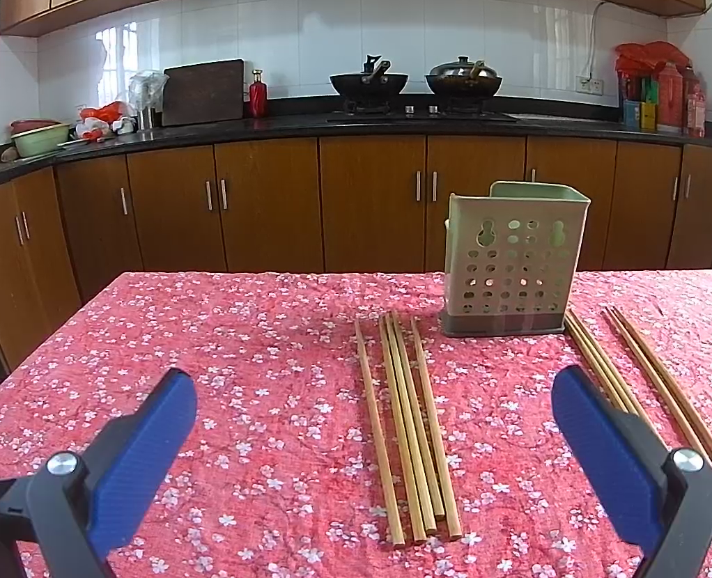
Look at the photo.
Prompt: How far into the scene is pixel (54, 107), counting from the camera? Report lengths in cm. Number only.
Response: 183.1

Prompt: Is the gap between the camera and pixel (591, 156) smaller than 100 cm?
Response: no

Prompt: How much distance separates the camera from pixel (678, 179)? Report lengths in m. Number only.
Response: 1.448

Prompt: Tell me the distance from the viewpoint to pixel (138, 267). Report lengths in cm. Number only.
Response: 160.5

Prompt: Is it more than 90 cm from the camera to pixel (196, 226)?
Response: yes

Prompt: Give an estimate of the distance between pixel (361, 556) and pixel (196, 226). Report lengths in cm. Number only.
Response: 150.8

